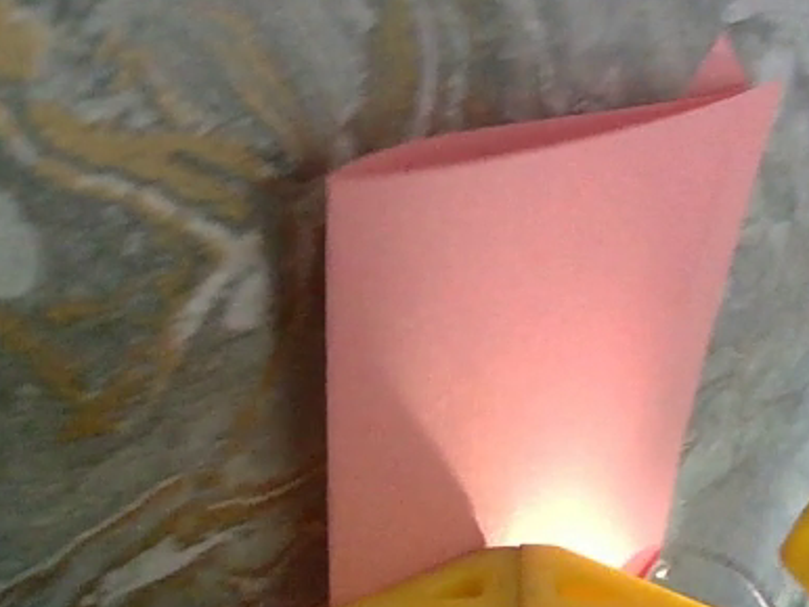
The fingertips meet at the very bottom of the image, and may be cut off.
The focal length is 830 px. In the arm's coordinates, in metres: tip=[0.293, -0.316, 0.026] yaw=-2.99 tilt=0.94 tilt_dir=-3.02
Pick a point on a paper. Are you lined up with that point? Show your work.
Paper: at (525, 335)
Where the gripper would land, going straight down: (438, 549)
Gap right in the image ~ 0.015 m
Gap up in the image ~ 0.024 m
Image right, in the arm's axes = (cos(yaw), sin(yaw)) = (cos(-2.99), sin(-2.99)) = (-0.989, -0.151)
Image up, in the arm's axes = (-sin(yaw), cos(yaw)) = (0.151, -0.989)
Move = gap right * image right + gap up * image up = 0.015 * (-0.989, -0.151) + 0.024 * (0.151, -0.989) = (-0.011, -0.026) m
Target = tip + move = (0.293, -0.316) + (-0.011, -0.026) = (0.282, -0.342) m
Length of the move = sqrt((-0.011)**2 + (-0.026)**2) = 0.028 m
Lined up (within 0.02 m)? 0.028 >= 0.02, so no
